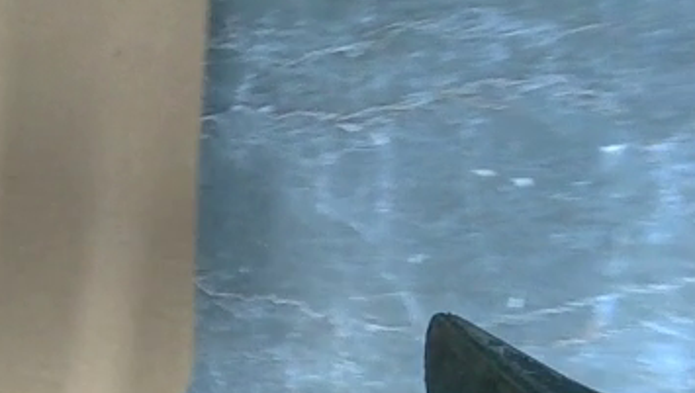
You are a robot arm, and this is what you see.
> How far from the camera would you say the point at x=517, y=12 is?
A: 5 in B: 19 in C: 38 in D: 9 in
D
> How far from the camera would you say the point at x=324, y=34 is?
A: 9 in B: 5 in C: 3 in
A
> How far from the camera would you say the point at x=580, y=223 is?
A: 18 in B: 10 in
B
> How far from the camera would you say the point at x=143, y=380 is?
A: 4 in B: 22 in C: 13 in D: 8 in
D
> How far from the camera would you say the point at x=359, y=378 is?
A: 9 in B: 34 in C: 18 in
A
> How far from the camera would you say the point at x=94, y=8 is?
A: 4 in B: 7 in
B
